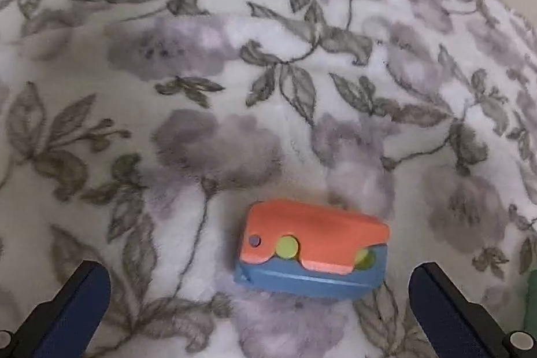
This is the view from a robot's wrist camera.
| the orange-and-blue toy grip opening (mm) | 41 |
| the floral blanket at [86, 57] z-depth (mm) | 185 |
